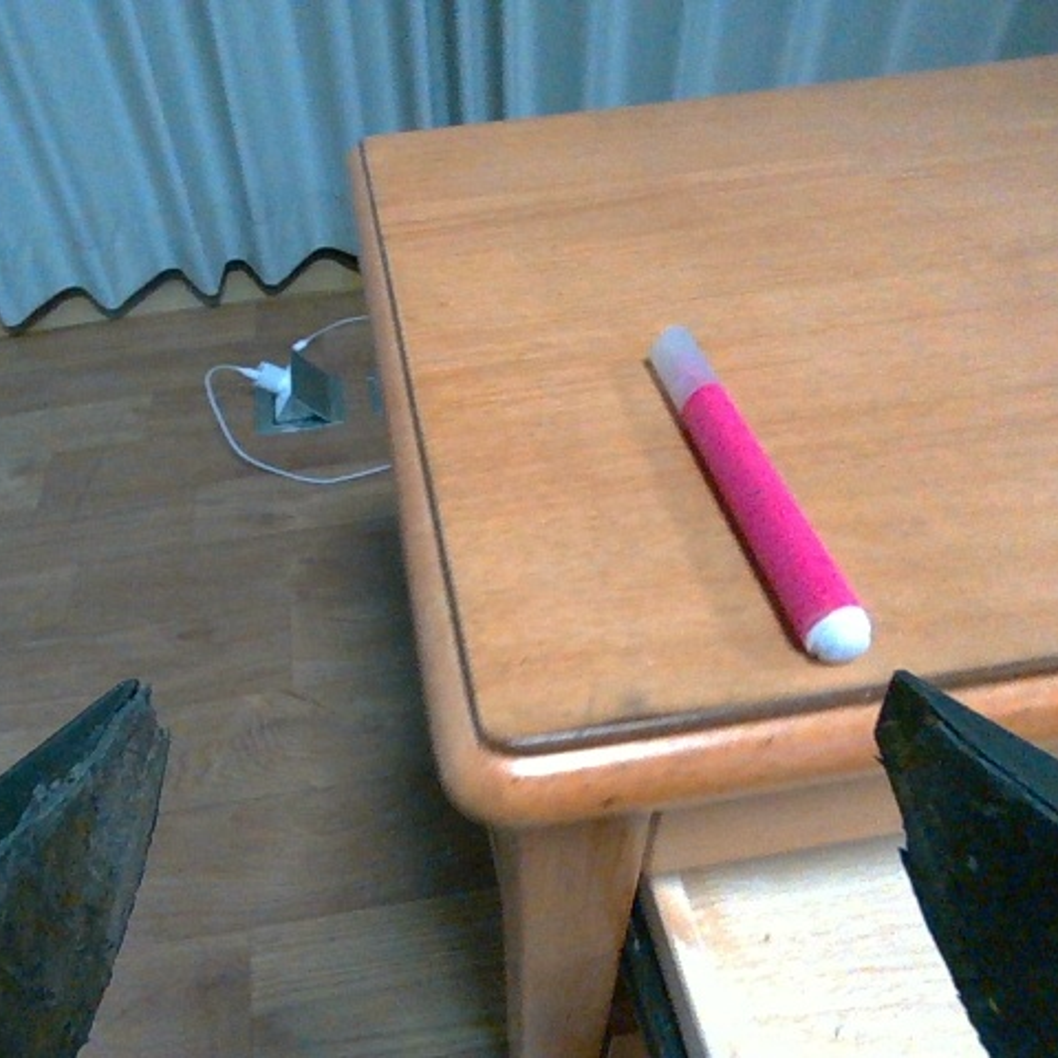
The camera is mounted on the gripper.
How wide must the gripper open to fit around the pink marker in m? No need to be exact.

0.02 m

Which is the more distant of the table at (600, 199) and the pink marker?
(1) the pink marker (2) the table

2

